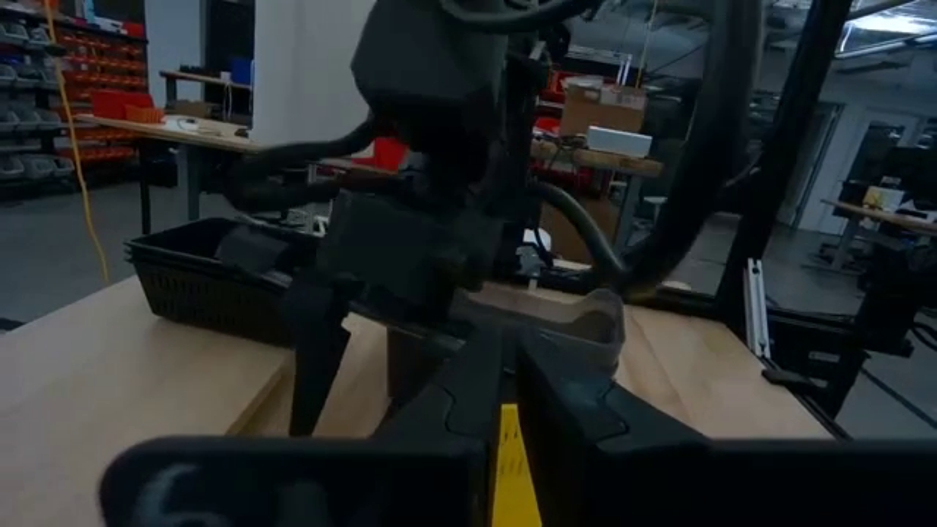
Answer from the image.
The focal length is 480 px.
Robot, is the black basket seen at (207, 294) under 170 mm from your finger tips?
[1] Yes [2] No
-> [2] No
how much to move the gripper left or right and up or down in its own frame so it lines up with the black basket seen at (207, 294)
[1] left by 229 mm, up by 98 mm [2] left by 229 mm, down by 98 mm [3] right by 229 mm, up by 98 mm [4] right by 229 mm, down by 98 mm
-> [2] left by 229 mm, down by 98 mm
